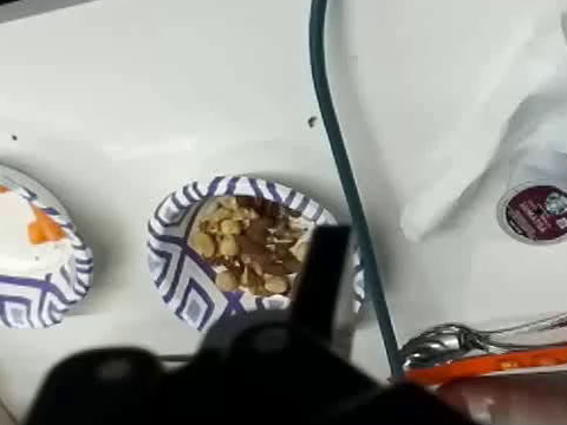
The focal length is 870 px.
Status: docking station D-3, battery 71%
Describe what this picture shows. A dark, blurry gripper is over a white surface with two patterned paper bowls, a dark green cord, some metal spoons, a pod and a crumpled white item.
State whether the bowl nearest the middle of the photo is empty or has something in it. It has brown and tan pieces that look like nuts in it.
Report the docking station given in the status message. D-3
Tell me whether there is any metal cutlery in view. Yes, there is shiny metal cutlery at the lower right.
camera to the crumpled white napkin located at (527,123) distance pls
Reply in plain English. I'd say 476 millimetres.
